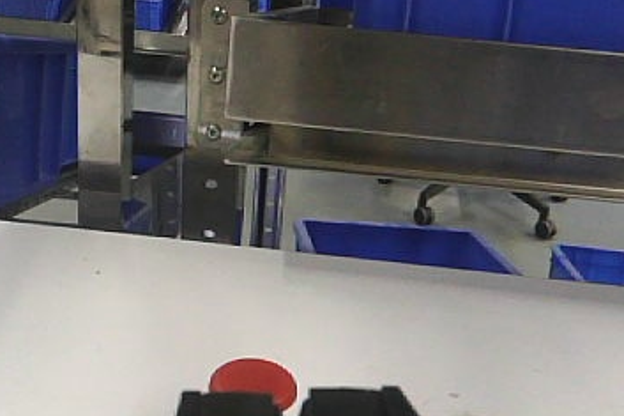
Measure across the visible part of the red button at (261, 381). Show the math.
Actual size ≈ 3.6 cm
Opposite edges: (216, 370), (295, 390)
Size in pixels = √((295 − 216)² + (390 − 370)²) = 81 px
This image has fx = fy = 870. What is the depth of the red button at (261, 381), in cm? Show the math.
Depth = focal length × actual size / size in pixels = 870 × 3.6 / 81 = 38.7 cm
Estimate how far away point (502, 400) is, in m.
0.502
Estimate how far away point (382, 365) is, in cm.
52.7
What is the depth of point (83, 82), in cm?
71.5
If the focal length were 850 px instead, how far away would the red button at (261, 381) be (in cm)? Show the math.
Depth = focal length × actual size / size in pixels = 850 × 3.6 / 81 = 37.8 cm
